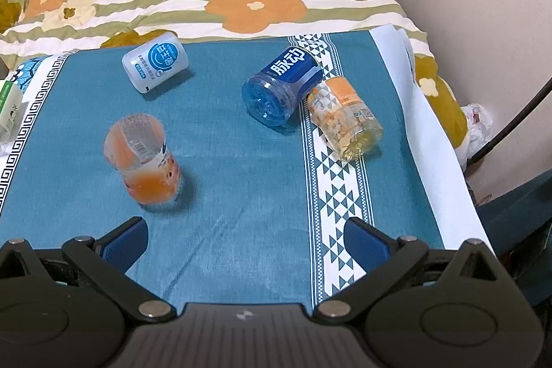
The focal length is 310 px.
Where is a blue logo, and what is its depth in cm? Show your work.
Location: (162, 55)
Opposite edges: (147, 56), (177, 56)
Apparent size = 177 - 147 = 30 px
Physical size ≈ 3.9 cm
Distance from the camera = focal length * physical size / apparent size = 310 * 3.9 / 30 = 40.3 cm
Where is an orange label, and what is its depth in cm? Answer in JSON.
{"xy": [340, 86], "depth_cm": 32.3}
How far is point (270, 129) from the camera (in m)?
0.37
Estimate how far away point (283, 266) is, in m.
0.28
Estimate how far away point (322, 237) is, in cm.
29.0
